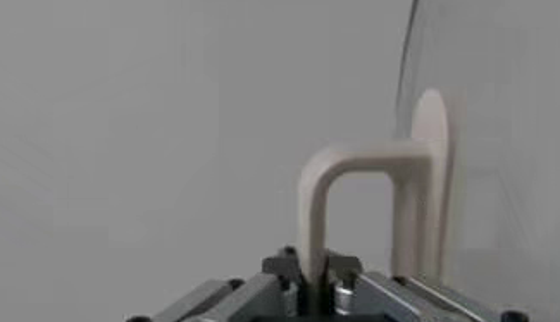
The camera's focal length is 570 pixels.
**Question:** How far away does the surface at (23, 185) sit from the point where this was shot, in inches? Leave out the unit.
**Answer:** 27.1

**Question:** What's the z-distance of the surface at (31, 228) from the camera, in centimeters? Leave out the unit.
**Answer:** 69.6

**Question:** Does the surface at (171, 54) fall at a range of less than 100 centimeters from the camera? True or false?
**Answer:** True

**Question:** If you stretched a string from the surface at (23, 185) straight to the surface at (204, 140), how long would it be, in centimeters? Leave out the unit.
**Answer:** 23.7

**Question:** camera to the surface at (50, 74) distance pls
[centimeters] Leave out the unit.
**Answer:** 65.2

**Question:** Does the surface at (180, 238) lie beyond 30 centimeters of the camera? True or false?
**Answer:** True

